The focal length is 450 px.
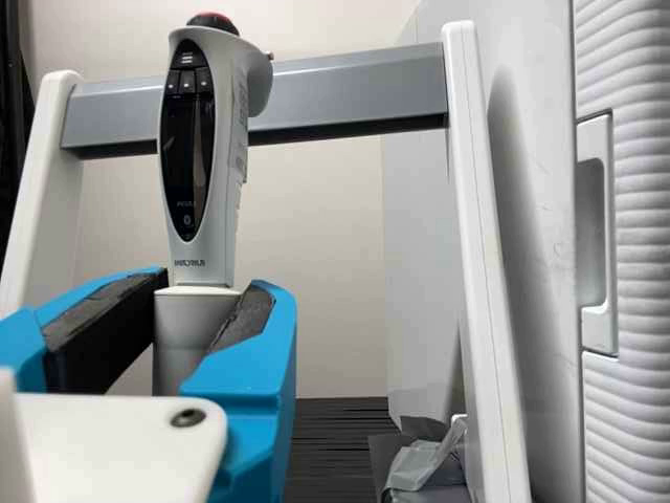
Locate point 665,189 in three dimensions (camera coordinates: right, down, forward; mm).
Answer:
(138, -26, 193)

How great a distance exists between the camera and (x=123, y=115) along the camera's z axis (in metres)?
0.297

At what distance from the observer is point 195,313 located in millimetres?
123

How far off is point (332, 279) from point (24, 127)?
0.744m

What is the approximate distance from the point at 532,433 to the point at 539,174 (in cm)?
15.0

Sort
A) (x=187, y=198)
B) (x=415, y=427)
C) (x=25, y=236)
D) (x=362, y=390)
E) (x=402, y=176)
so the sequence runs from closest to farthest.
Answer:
1. (x=187, y=198)
2. (x=25, y=236)
3. (x=415, y=427)
4. (x=402, y=176)
5. (x=362, y=390)

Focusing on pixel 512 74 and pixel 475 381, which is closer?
pixel 475 381

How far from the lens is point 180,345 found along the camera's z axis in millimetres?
123

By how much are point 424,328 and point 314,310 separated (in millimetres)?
513

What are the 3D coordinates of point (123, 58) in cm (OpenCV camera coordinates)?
(-46.4, -42.7, 101.5)

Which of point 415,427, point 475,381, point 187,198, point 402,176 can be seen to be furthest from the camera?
point 402,176

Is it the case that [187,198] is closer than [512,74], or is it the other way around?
[187,198]

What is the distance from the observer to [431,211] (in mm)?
398

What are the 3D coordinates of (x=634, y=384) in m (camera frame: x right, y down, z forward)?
(0.131, 0.058, 0.202)

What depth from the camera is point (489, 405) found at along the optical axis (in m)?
0.221

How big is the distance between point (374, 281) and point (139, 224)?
0.495 meters

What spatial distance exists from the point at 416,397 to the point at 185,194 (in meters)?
0.386

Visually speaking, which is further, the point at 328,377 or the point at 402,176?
the point at 328,377

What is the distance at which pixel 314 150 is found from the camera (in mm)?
921

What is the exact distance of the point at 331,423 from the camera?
2.188 feet

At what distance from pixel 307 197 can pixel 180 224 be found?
800 millimetres

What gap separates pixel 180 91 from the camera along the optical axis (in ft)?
0.428

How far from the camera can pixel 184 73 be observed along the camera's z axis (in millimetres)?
131
